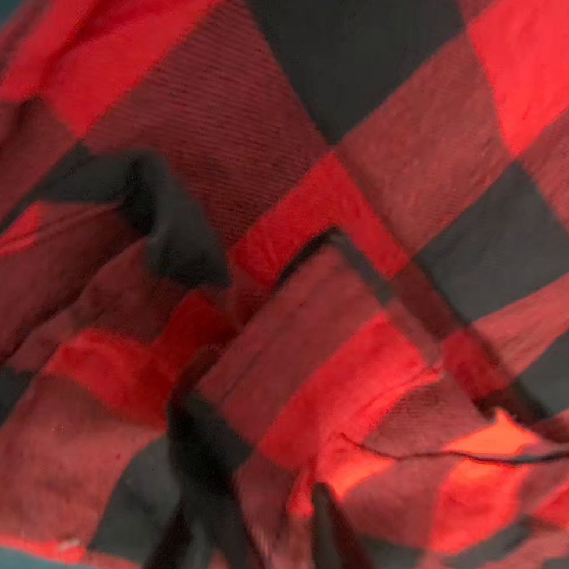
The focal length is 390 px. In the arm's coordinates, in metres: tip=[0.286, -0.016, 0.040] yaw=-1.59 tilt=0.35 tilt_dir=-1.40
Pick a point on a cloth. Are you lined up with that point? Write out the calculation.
Cloth: pixel (411, 207)
Going straight down, the gripper lands at: (254, 521)
Error right in the picture: about 0.052 m
Error up in the picture: about 0.063 m
Picture right, in the arm's axes = (cos(yaw), sin(yaw)) = (cos(-1.59), sin(-1.59)) = (-0.019, -1.000)
Picture up, in the arm's axes = (-sin(yaw), cos(yaw)) = (1.000, -0.019)
Move = error right * picture right + error up * picture up = 0.052 * (-0.019, -1.000) + 0.063 * (1.000, -0.019) = (0.062, -0.053) m
New position = tip + move = (0.286, -0.016) + (0.062, -0.053) = (0.348, -0.069) m
Length of the move = sqrt(0.062^2 + (-0.053)^2) = 0.082 m
Lined up (within 0.02 m)? 0.082 >= 0.02, so no
